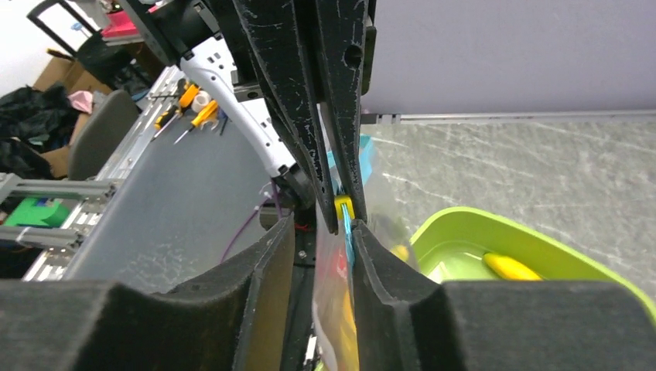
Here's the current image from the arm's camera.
<question>depth from camera for pixel [102, 158]
Measure in mm. Tell me briefly.</question>
<answer>Around 948 mm.</answer>
<question>Give a pixel on a small yellow slider, and its distance along the optical axis in mm. Answer None if you can't see it.</question>
<answer>[340, 201], 158 mm</answer>
